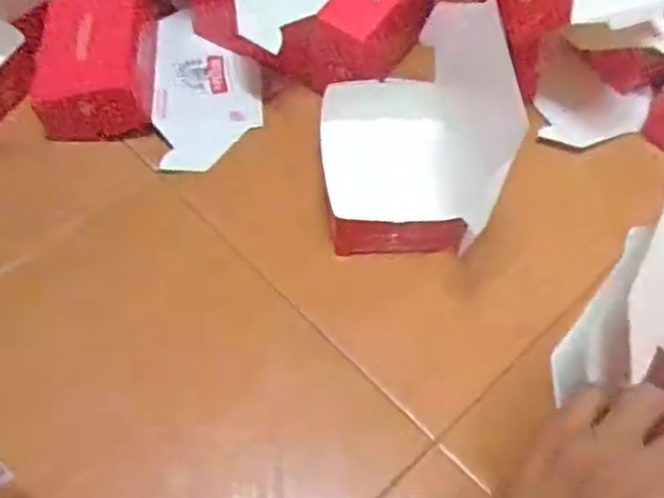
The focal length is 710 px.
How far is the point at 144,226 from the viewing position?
701 millimetres

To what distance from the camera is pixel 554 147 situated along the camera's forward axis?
772 mm

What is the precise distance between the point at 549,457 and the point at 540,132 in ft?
1.70

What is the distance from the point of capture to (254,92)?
0.82 meters

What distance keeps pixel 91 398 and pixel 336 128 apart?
1.139 feet

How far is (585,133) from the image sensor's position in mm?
794

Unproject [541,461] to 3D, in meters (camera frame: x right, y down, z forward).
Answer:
(0.100, 0.102, 0.346)

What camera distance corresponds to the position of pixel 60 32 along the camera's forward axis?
2.546ft

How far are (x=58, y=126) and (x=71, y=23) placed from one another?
0.12m

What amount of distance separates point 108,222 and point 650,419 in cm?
51.8

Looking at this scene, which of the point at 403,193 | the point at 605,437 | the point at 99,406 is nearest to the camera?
the point at 605,437

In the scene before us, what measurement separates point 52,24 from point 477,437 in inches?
24.77

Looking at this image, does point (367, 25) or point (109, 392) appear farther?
point (367, 25)

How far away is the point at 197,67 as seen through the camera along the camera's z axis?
0.83m

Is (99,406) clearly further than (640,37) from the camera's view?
No

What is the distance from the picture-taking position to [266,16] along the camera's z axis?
2.375ft

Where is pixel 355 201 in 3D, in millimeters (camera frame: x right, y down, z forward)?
(22, -45, 669)

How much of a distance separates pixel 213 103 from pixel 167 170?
0.10 m

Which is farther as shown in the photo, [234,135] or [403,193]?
[234,135]

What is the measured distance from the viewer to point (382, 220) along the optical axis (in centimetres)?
65.9

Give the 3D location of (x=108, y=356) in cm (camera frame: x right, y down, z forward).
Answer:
(-19.5, 9.4, 61.4)

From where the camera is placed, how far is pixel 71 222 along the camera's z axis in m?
0.68

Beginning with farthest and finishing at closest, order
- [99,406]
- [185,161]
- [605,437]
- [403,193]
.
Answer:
[185,161] → [403,193] → [99,406] → [605,437]
